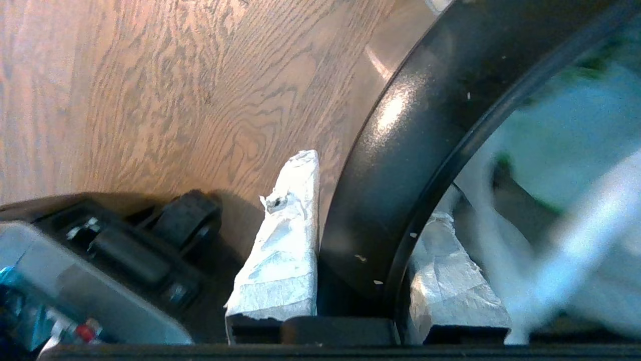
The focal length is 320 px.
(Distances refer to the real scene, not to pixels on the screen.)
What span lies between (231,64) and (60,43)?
338 mm

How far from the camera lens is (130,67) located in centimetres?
55.6

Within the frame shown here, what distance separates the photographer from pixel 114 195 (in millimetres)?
641

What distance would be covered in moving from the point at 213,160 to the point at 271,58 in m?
0.211

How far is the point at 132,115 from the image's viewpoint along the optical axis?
1.938 ft

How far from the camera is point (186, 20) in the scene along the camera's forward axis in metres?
0.500

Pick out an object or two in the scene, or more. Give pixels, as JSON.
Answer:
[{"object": "trash bag", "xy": [561, 145]}]

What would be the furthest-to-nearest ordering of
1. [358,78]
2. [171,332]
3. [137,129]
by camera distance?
[137,129] > [358,78] > [171,332]

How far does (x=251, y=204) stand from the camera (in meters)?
0.596

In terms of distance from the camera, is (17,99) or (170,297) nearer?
(170,297)

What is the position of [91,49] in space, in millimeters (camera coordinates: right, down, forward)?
(-403, -235, 561)

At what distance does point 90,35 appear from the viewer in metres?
0.551

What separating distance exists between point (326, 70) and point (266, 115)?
12.1 cm

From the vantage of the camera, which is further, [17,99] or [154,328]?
[17,99]

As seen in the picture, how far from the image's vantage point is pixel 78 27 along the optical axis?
0.552m

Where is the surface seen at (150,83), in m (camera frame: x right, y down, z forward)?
(-0.296, -0.172, 0.557)

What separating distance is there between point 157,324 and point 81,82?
1.586ft

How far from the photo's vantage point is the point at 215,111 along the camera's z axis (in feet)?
1.785
